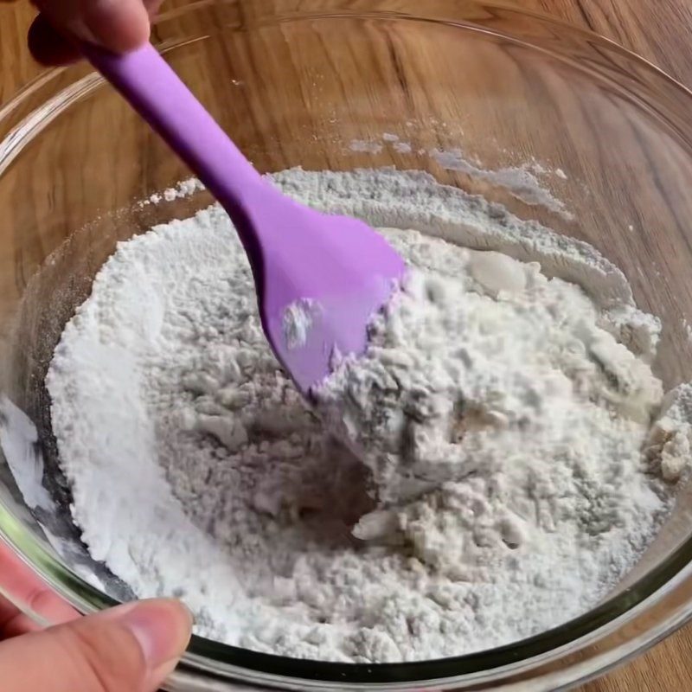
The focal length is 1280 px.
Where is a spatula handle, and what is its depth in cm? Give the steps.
Location: (178, 119)
Edges: (92, 45), (247, 192)
Apparent size = sqrt((247 - 92)**2 + (192 - 45)**2) = 214 px
Actual size ~ 6.0 cm
Depth = focal length * actual size / apparent size = 1280 * 6.0 / 214 = 35.9 cm
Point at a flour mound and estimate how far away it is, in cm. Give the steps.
Location: (297, 490)
Edges: (54, 430), (686, 438)
Apparent size = sqrt((686 - 54)**2 + (438 - 430)**2) = 632 px
Actual size ~ 18.7 cm
Depth = focal length * actual size / apparent size = 1280 * 18.7 / 632 = 37.9 cm
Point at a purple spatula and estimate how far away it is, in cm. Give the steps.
Location: (270, 228)
Edges: (93, 47), (363, 348)
Apparent size = sqrt((363 - 93)**2 + (348 - 47)**2) = 404 px
Actual size ~ 11.5 cm
Depth = focal length * actual size / apparent size = 1280 * 11.5 / 404 = 36.4 cm
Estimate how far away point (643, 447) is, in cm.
38.0
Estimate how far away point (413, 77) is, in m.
0.447
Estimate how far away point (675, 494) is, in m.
0.364
